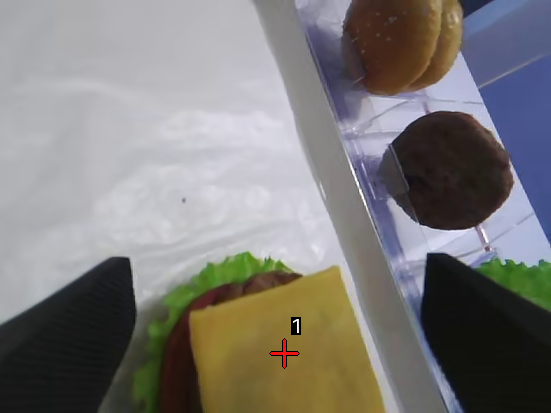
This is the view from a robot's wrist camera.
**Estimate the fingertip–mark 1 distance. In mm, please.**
about 65mm

